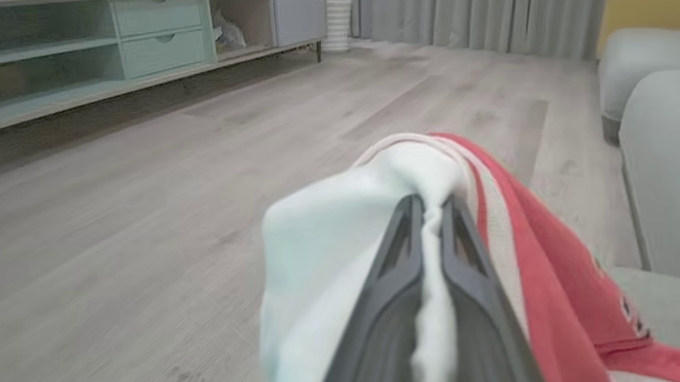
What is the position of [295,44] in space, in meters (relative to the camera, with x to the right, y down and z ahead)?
(-0.249, -0.849, 2.661)

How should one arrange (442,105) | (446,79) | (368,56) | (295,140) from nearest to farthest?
(295,140) → (442,105) → (446,79) → (368,56)

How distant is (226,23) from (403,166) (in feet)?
8.421

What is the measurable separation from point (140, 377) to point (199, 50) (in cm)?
158.9

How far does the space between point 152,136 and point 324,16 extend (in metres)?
1.509

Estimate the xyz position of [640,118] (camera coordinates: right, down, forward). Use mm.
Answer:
(808, -196, 1077)

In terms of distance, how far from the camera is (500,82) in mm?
2509

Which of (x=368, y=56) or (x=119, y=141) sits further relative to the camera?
(x=368, y=56)

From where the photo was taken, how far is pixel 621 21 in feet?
7.937

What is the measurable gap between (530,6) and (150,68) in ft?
8.891

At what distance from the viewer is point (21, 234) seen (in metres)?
1.229

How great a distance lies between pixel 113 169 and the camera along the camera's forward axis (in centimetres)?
154.7

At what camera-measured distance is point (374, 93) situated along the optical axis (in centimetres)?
229.7

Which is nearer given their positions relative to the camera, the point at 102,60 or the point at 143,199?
the point at 143,199

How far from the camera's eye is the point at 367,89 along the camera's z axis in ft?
7.755

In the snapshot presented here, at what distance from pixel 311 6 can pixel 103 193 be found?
1787 mm

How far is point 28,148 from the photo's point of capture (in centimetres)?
173.3

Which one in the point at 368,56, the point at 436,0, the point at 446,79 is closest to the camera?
the point at 446,79

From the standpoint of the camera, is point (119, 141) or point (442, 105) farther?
point (442, 105)

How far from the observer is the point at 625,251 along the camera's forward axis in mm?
991

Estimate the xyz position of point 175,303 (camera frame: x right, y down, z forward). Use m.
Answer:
(-0.318, 0.221, 0.968)

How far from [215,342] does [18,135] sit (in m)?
1.431

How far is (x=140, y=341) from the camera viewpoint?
0.881m
